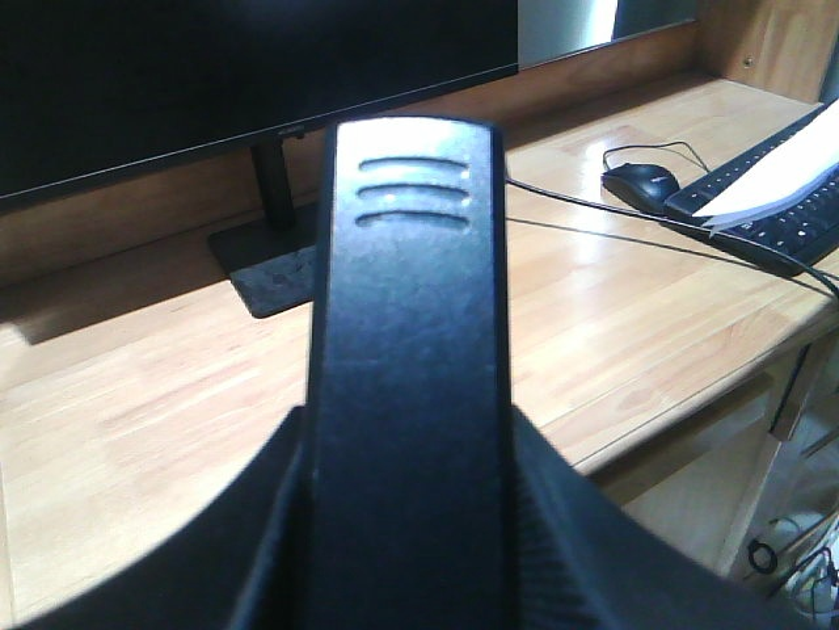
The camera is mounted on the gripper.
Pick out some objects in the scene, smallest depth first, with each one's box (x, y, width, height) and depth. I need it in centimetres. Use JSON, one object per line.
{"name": "black monitor", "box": [0, 0, 517, 315], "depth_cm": 51.1}
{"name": "black keyboard", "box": [665, 108, 174, 169], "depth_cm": 65.6}
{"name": "black computer mouse", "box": [602, 163, 78, 52], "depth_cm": 74.5}

